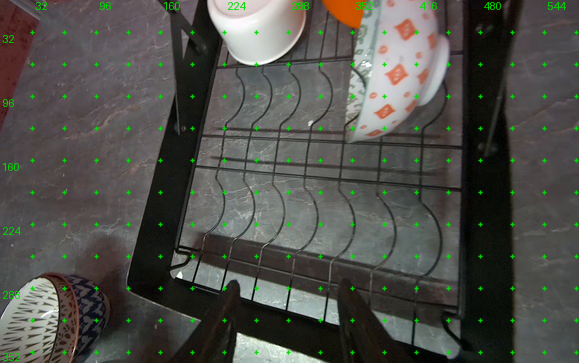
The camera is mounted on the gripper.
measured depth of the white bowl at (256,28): 20.8 centimetres
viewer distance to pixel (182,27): 20.7 centimetres
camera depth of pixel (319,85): 25.2 centimetres
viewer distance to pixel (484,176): 15.6 centimetres
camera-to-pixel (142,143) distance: 31.6 centimetres
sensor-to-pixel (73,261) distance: 30.8 centimetres
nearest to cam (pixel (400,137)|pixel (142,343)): pixel (400,137)
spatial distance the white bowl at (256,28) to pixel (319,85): 9.2 centimetres
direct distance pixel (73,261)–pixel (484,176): 51.2 centimetres
